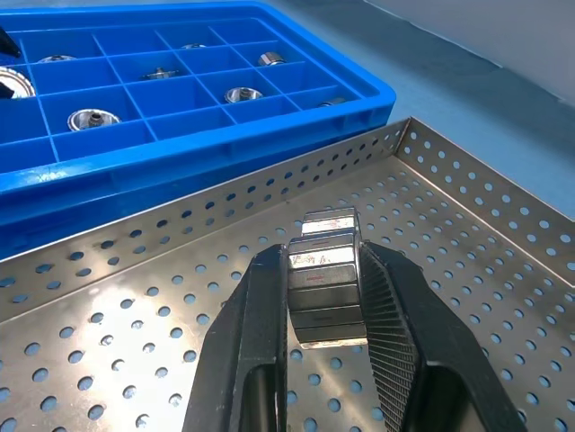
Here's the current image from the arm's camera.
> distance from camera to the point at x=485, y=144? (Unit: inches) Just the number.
14.4
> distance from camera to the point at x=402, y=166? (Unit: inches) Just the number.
12.6
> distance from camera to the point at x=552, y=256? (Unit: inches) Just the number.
10.0
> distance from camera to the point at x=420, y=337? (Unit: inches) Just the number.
2.4
